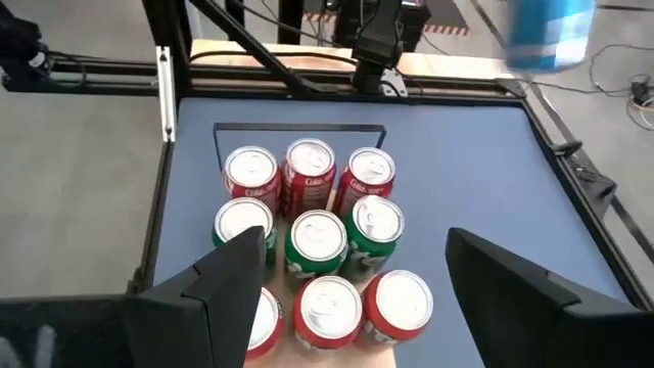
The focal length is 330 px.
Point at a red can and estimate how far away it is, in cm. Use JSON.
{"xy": [308, 165], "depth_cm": 36.7}
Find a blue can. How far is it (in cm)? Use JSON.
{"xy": [550, 24], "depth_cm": 23.1}
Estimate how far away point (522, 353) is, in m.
0.07
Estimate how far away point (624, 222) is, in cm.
167.0
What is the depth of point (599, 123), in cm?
209.9
